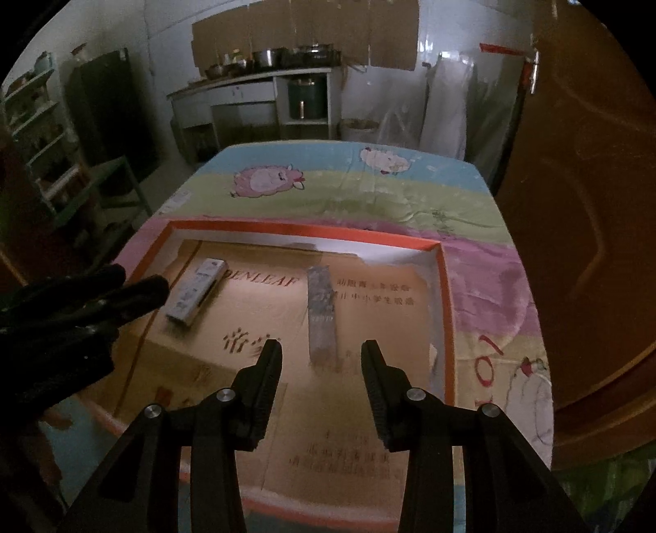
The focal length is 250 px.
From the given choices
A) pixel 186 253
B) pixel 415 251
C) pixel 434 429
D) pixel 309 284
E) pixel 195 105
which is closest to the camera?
pixel 434 429

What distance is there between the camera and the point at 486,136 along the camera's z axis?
98.0cm

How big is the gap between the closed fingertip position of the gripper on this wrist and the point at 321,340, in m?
0.04

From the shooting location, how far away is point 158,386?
168mm

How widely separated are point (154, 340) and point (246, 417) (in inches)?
7.02

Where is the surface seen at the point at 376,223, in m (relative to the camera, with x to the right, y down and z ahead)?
(0.061, -0.066, 0.282)

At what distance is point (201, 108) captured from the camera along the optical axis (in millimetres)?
1301

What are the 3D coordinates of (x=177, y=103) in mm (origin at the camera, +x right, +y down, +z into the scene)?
(-1059, -1291, 1272)

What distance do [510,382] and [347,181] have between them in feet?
1.05

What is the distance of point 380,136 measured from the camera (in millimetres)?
1034

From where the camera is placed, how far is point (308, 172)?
367 millimetres

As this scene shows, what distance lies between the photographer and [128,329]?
19.9 centimetres

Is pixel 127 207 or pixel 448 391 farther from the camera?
pixel 127 207

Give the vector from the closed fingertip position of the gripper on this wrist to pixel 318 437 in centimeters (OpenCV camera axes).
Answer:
(-0.5, 6.9, 1.9)

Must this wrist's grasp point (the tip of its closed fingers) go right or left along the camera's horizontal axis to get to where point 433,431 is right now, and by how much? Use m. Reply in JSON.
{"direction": "right", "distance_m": 0.031}

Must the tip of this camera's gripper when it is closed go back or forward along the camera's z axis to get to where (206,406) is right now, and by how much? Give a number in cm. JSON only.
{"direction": "back", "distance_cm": 6.0}

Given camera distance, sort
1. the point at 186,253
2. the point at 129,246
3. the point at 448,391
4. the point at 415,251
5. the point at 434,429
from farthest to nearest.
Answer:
the point at 129,246 > the point at 186,253 > the point at 415,251 > the point at 448,391 > the point at 434,429

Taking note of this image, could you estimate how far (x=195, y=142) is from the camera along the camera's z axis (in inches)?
62.29

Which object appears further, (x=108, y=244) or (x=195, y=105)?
(x=195, y=105)

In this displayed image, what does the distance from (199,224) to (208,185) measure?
158 millimetres

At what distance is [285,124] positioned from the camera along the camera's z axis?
4.637ft

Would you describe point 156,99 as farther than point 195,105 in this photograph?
Yes

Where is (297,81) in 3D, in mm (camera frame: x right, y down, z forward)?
(-162, -1219, 1195)

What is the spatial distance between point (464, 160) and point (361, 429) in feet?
5.09

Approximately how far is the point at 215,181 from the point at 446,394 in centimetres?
42.8

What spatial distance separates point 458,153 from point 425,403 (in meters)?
1.36

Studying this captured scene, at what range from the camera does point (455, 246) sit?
258mm
